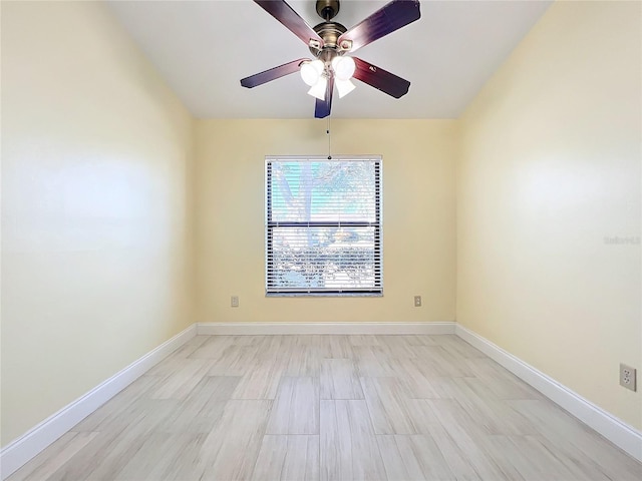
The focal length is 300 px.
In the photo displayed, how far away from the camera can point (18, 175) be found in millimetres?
1361

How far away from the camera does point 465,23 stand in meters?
2.11

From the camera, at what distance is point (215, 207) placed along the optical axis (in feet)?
10.7

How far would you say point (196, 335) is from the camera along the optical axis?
10.6 feet

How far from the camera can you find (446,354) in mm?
2684

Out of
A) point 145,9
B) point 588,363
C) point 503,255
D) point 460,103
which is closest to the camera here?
point 588,363

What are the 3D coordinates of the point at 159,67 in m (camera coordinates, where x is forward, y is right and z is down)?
(2.48, -1.35, -1.45)

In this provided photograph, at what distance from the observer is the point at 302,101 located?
2959 millimetres

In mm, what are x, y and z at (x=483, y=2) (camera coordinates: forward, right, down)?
(1964, 1078, -1585)

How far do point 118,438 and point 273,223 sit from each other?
2231mm

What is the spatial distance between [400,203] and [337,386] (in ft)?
6.66

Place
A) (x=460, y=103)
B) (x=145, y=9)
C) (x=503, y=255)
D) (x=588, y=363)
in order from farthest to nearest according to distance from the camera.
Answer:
(x=460, y=103) → (x=503, y=255) → (x=145, y=9) → (x=588, y=363)

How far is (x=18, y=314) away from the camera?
4.45ft

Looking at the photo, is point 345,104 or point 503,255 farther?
point 345,104

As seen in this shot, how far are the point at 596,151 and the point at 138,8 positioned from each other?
9.76 ft

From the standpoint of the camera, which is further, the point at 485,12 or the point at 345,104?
the point at 345,104

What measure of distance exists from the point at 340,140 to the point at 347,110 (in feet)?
1.04

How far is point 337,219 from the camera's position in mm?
3328

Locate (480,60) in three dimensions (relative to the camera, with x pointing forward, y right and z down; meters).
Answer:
(2.43, 1.32, -1.48)

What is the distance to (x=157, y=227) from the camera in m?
2.55

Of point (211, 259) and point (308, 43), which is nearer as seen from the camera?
point (308, 43)

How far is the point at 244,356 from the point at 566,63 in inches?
125

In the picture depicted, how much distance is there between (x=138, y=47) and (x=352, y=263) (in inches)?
106
